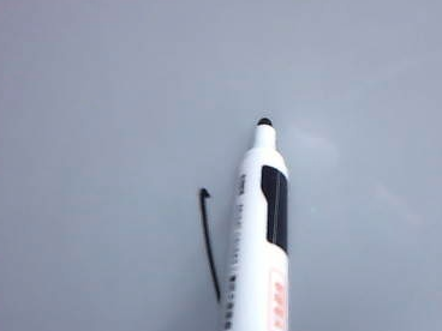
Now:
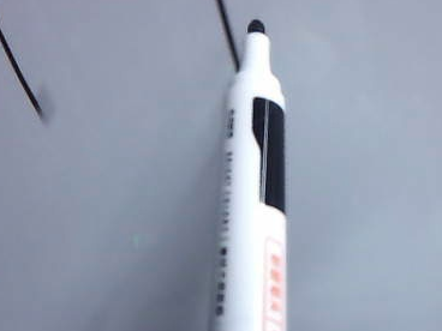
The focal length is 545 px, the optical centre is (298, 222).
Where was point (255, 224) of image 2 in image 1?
moved
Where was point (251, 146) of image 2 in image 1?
moved
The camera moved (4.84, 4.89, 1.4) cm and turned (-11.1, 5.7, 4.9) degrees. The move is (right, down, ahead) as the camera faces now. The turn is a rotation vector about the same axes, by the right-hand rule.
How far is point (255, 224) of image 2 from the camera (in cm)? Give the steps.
Same point in image 1: it moved, so can't triangulate
Depth ≈ 10.2 cm
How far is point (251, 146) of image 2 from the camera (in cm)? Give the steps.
Same point in image 1: it moved, so can't triangulate
Depth ≈ 11.2 cm
